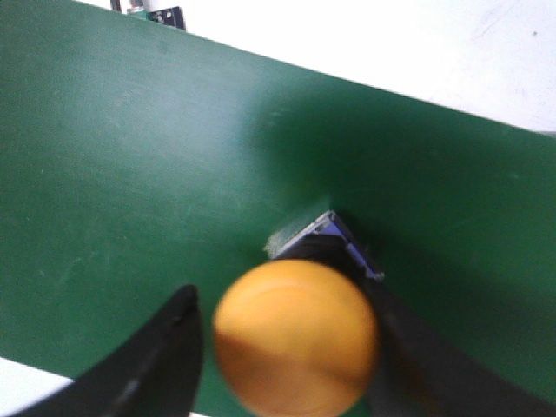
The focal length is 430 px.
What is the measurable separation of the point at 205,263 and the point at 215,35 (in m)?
0.126

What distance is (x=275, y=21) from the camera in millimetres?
225

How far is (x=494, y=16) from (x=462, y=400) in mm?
216

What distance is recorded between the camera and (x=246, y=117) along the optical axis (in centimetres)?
16.2

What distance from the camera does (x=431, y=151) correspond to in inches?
6.34

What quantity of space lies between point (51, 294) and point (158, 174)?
2.64 inches

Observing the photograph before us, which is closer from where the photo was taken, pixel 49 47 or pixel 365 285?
pixel 365 285

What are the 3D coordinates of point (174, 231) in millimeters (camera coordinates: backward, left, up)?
(-170, 40, -13)

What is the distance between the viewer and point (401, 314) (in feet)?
0.305

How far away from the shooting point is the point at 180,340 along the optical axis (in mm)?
88

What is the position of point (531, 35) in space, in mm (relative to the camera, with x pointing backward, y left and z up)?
(-220, -131, 83)

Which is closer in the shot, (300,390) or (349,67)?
(300,390)

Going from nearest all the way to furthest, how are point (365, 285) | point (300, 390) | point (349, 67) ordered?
point (300, 390)
point (365, 285)
point (349, 67)

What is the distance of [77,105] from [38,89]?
16mm

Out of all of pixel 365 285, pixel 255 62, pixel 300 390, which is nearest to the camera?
pixel 300 390

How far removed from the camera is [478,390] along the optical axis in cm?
6.6

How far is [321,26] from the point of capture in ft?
0.737

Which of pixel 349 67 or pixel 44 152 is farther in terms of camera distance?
pixel 349 67

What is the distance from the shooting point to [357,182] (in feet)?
0.538

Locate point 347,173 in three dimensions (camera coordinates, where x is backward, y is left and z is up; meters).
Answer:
(-0.164, -0.028, 0.010)

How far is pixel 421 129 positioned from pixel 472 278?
6.1cm

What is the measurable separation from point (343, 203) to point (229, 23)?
0.123 m

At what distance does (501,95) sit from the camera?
22.5 centimetres
